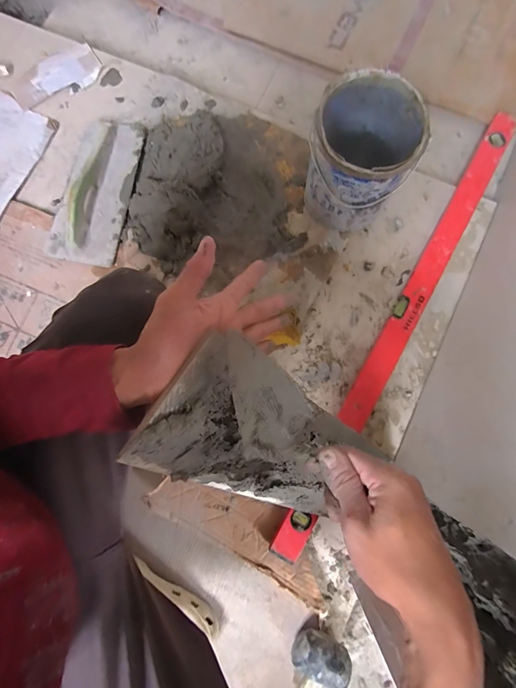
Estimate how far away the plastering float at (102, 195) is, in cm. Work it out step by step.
Opposite edges: (115, 121), (77, 262)
True size ≈ 30.0 cm
Apparent size = √((115 − 77)² + (262 − 121)²) = 146 px
Focal length ≈ 340 px
Depth = focal length × true size / apparent size = 340 × 30.0 / 146 = 69.9 cm
